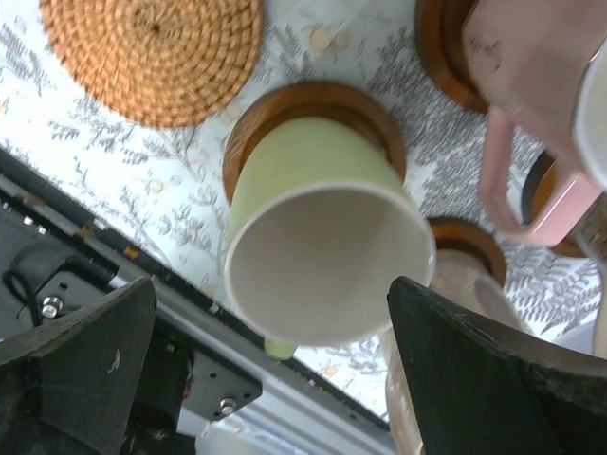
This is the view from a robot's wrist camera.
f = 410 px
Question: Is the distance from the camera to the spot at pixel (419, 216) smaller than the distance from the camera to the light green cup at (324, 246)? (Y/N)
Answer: Y

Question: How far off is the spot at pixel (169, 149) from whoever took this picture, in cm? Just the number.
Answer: 24.1

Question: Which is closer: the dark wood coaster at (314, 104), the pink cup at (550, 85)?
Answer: pink cup

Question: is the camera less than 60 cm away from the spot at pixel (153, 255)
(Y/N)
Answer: Y

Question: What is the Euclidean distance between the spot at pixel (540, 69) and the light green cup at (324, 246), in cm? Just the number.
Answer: 11.9

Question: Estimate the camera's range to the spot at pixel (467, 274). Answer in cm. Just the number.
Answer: 26.7

